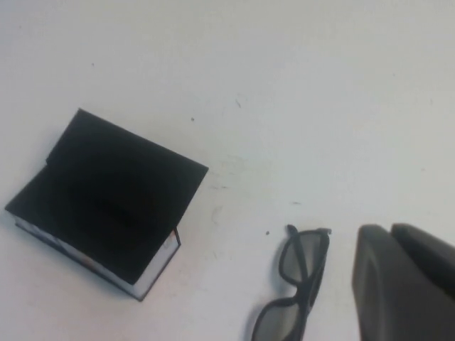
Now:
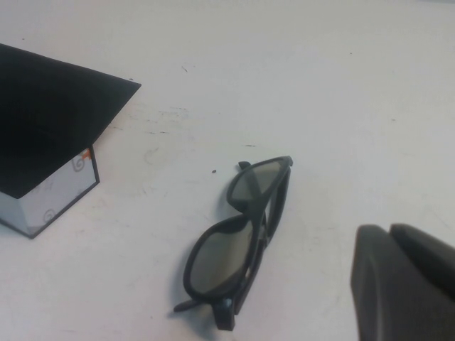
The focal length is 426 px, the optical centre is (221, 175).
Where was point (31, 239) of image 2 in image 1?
[140, 301]
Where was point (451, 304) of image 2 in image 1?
on the gripper
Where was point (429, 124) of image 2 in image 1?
out of view
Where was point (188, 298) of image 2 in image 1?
out of view
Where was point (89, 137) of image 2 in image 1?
[174, 223]
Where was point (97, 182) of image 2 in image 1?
[179, 245]
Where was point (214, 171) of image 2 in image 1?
[267, 233]
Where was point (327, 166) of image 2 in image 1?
[360, 227]
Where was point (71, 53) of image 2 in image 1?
[137, 87]
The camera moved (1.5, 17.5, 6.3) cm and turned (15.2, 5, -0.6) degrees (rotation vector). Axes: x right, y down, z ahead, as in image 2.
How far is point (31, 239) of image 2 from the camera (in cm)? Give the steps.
Same point in image 1: (140, 301)
Lens distortion: small
With the camera's turn undone = (140, 301) rotated by (-15.2, -5, 0.6) degrees = (85, 441)
Disparity in y = 441 − 239 = 202 px
Pixels from centre = 441 − 175 = 266 px
Depth = (focal length × move down − pixels from centre × move ahead) ÷ disparity = (426 × 17.5 − 266 × 6.3) ÷ 202 = (7455 − 1675.8) ÷ 202 = 5779.2 ÷ 202 = 28.6 cm
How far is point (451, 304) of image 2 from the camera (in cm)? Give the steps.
Same point in image 1: it moves with the camera, so can't triangulate
Depth ≈ 7.8 cm
